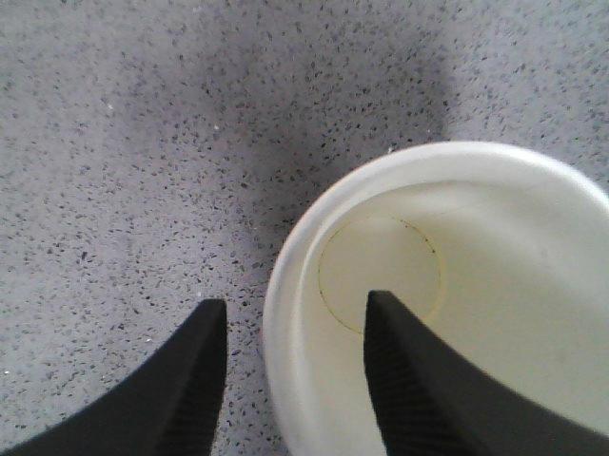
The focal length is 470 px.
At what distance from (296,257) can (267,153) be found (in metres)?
0.13

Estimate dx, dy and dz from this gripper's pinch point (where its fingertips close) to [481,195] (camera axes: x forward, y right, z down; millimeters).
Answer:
(20, 55, -34)

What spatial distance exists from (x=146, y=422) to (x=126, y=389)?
0.039 ft

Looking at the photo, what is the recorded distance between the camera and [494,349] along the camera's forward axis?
0.16 metres

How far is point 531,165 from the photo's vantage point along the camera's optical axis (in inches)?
4.36

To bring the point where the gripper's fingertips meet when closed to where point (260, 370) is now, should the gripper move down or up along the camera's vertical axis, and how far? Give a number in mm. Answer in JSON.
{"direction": "down", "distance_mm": 50}

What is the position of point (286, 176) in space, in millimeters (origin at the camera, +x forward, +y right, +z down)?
(236, -3, -16)

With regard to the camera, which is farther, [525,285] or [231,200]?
[231,200]

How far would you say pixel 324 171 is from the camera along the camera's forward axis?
236 mm

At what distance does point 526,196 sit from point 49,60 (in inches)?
9.26

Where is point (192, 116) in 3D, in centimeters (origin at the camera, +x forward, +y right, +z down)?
(24.1, -5.1, -4.6)

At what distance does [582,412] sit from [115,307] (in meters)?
0.20

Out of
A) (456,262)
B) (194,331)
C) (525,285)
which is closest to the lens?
(194,331)

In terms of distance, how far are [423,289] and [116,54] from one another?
0.20m

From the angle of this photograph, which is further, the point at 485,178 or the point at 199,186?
the point at 199,186

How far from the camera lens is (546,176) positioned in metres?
0.11

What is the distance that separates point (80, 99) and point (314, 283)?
15.2cm

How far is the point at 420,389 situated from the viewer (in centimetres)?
8.0

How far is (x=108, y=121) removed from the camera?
243mm

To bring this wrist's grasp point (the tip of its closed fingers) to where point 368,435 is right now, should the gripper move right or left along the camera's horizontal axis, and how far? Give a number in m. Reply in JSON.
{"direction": "right", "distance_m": 0.022}

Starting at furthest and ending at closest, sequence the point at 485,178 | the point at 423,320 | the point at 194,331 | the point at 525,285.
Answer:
the point at 423,320
the point at 525,285
the point at 485,178
the point at 194,331

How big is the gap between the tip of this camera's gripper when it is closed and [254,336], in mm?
118

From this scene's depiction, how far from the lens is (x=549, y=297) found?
134 mm

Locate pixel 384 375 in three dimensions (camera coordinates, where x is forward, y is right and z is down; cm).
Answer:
(10.2, 2.0, 3.7)

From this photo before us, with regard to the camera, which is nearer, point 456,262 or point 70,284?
point 456,262

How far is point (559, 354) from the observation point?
129 millimetres

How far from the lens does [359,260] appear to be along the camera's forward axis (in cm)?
23.2
